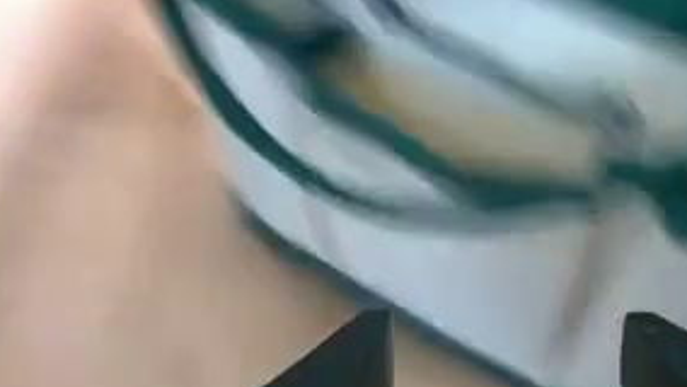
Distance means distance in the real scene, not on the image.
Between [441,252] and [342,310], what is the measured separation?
0.064 meters

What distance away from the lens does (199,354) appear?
24.1cm

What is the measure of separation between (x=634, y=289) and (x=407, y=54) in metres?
0.074

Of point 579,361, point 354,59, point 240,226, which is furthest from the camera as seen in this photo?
point 240,226

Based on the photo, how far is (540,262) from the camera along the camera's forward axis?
18.2cm

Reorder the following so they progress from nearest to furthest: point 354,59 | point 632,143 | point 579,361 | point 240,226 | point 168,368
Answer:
point 632,143 → point 354,59 → point 579,361 → point 168,368 → point 240,226

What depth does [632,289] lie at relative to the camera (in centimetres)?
17.3

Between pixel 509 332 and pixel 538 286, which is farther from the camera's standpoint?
pixel 509 332

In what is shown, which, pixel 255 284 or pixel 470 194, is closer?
pixel 470 194

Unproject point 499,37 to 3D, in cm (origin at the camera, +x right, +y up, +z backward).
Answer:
(3.1, 3.0, -15.1)

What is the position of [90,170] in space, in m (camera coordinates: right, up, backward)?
(-0.087, 0.008, -0.288)

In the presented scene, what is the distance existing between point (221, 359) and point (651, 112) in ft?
0.494

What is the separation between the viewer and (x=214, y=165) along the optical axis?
291 mm

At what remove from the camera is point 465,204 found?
17.7cm

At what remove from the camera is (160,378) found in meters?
0.236

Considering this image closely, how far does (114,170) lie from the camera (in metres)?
0.288

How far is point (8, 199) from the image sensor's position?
10.90 inches

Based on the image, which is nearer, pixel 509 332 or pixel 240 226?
pixel 509 332

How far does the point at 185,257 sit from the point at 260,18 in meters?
0.112

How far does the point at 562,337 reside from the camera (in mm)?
199

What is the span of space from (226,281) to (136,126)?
7.9cm

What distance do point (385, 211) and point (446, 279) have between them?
0.027 meters

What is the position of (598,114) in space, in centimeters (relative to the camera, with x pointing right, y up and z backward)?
(5.0, 1.5, -14.9)
